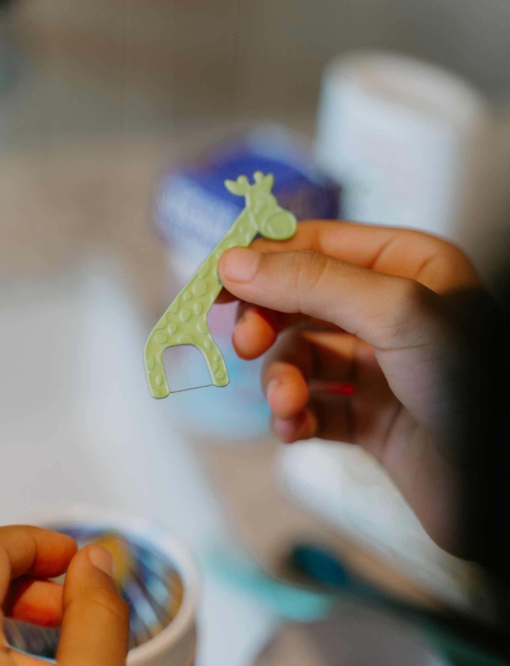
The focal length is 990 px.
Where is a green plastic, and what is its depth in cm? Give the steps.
Position in the image: (209, 283)
Endpoints: (151, 395), (273, 177)
Span in pixels = sqrt((273 - 151)**2 + (395 - 177)**2) = 250 px
Real span ~ 7.4 cm
Distance from the camera = focal length * real span / span in pixels = 990 * 7.4 / 250 = 29.3 cm
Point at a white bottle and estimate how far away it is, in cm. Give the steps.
Position in the image: (413, 150)
Endpoints: (333, 62), (501, 253)
Span in pixels = sqrt((501 - 333)**2 + (253 - 62)**2) = 254 px
Real span ~ 11.2 cm
Distance from the camera = focal length * real span / span in pixels = 990 * 11.2 / 254 = 43.7 cm
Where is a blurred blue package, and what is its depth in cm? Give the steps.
Position in the image: (196, 236)
Endpoints: (202, 431), (250, 130)
Span in pixels = sqrt((250 - 202)**2 + (431 - 130)**2) = 305 px
Real span ~ 13.0 cm
Distance from the camera = focal length * real span / span in pixels = 990 * 13.0 / 305 = 42.2 cm
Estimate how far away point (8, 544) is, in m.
0.258
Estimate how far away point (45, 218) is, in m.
0.557
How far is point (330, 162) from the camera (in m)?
0.462
